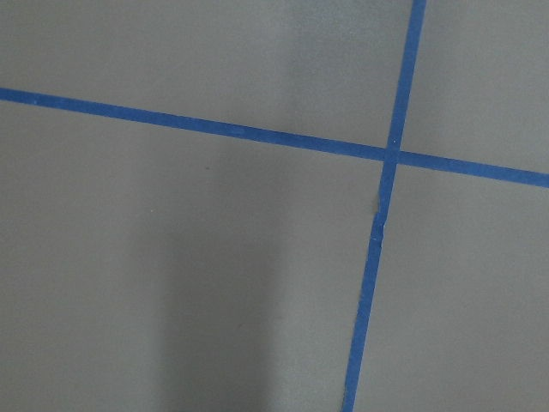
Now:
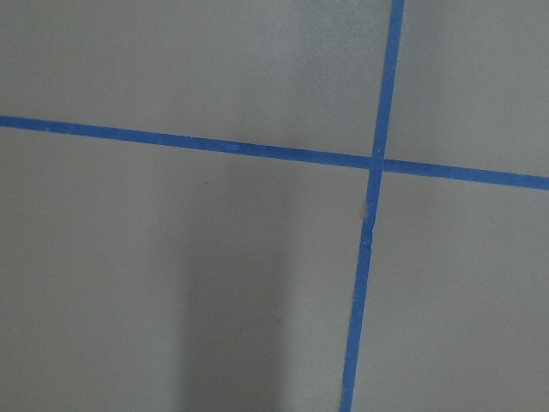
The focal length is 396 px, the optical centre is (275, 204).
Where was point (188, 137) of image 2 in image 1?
[189, 118]
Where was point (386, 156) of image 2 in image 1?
[402, 148]
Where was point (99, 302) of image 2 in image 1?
[87, 292]
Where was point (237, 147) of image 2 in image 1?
[242, 131]
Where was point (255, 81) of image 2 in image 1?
[264, 60]
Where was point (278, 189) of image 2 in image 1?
[285, 178]
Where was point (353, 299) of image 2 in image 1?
[360, 298]
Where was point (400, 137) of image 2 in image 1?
[417, 128]
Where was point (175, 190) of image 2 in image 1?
[173, 175]
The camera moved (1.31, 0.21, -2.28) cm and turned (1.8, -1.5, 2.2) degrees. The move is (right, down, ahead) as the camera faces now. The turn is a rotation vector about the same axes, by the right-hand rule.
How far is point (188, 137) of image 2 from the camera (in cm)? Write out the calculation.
Match in image 1: (189, 118)
Lens distortion: small
Corrected for the turn = (189, 118) rotated by (-1.8, 1.5, -2.2) degrees = (197, 134)
Shift in x = 197 - 188 = 9 px, too small to triangulate
Estimated depth: about 34.4 cm
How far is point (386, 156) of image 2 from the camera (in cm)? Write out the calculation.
Match in image 1: (402, 148)
Lens distortion: small
Corrected for the turn = (402, 148) rotated by (-1.8, 1.5, -2.2) degrees = (411, 155)
Shift in x = 411 - 386 = 25 px
Pixels from centre = 411 - 275 = 136 px
Depth = (focal length * move right - pixels from centre * move ahead) / shift = (396 * 1.31 - 136 * (-2.28)) / 25 = (518.76 - (-310.08)) / 25 = 828.84 / 25 = 33.2 cm
